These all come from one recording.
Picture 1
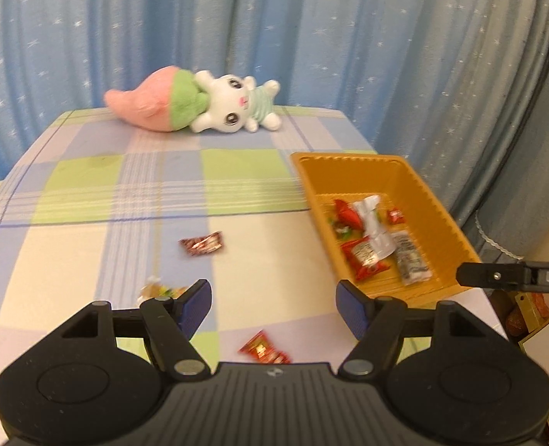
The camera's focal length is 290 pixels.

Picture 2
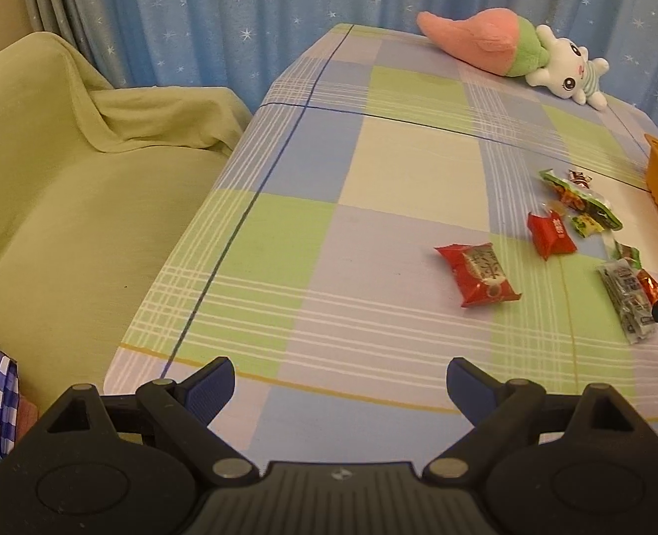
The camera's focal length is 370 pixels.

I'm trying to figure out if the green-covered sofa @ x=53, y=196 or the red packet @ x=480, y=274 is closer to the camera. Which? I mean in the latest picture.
The red packet.
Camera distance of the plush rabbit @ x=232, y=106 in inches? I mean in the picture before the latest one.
I'd estimate 21.0 inches.
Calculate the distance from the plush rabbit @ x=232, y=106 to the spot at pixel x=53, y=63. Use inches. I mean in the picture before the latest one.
approx 22.4 inches
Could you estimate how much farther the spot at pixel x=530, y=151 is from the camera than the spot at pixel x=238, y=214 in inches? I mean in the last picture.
3.5 inches more distance.
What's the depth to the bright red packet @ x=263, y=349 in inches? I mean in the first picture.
10.3 inches, roughly.
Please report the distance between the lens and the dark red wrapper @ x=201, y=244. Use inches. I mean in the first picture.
13.8 inches or so.
